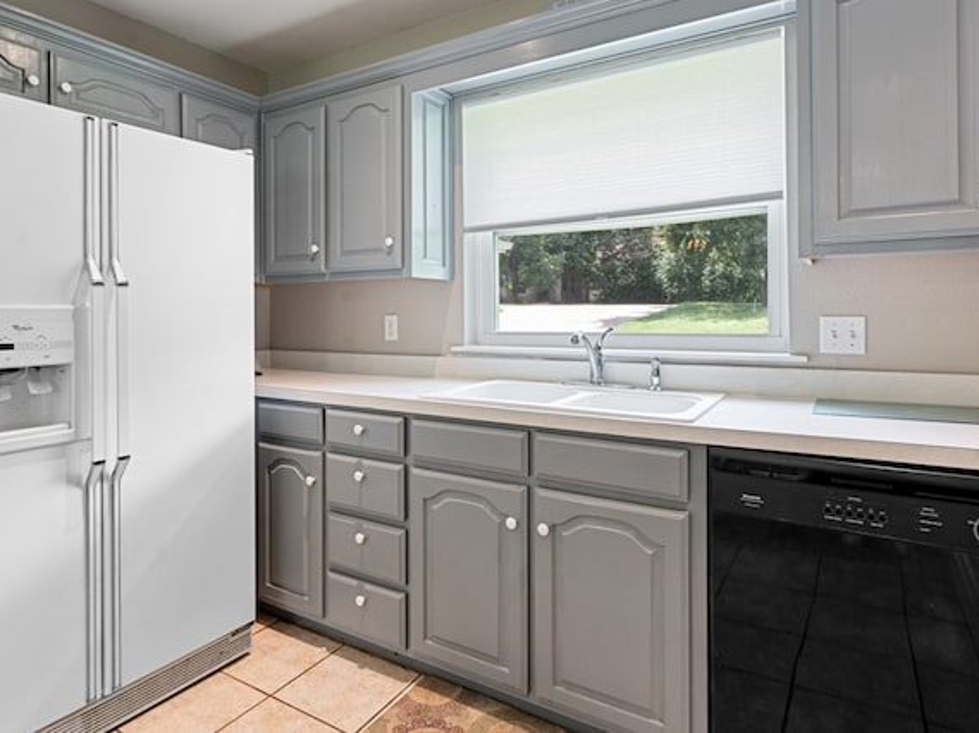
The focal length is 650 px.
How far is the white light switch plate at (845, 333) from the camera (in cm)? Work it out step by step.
Edge pixels: (818, 335), (866, 335)
Actual size: about 14.1 cm
Size in pixels = 866 - 818 = 48 px
Depth = focal length * actual size / size in pixels = 650 * 14.1 / 48 = 190.9 cm
